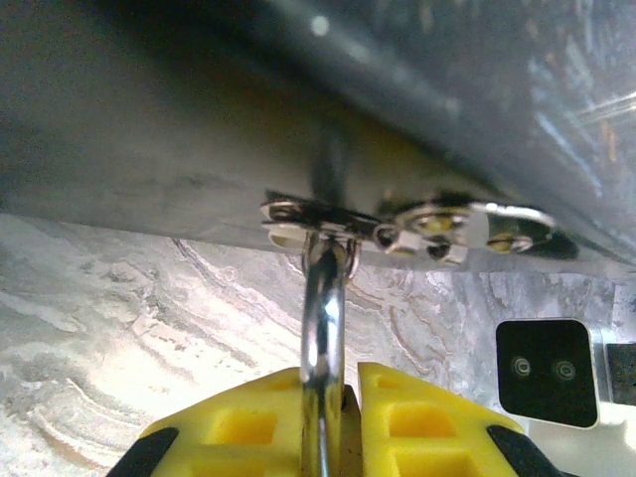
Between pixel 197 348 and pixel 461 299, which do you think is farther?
pixel 461 299

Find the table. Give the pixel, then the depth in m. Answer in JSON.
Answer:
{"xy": [119, 328], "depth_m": 0.102}

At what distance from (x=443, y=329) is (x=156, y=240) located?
0.164m

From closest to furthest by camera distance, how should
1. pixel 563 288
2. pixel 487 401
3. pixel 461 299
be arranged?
pixel 461 299 < pixel 487 401 < pixel 563 288

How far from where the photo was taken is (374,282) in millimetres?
173

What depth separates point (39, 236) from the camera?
8.9 centimetres

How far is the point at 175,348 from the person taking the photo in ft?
0.368

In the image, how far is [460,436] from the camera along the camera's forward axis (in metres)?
0.060

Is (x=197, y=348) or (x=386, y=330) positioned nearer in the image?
(x=197, y=348)

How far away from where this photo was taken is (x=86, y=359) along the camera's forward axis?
0.318 ft

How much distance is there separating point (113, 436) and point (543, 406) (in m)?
0.158

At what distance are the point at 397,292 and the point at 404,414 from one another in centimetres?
12.0

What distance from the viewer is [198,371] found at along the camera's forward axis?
117 mm

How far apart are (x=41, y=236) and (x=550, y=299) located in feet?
1.208

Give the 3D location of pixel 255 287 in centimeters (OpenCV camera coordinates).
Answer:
(-2.2, 1.6, 13.1)

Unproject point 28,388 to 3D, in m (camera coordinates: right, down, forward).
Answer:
(-0.068, 0.034, 0.089)

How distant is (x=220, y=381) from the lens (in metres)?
0.122

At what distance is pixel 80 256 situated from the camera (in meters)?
0.095
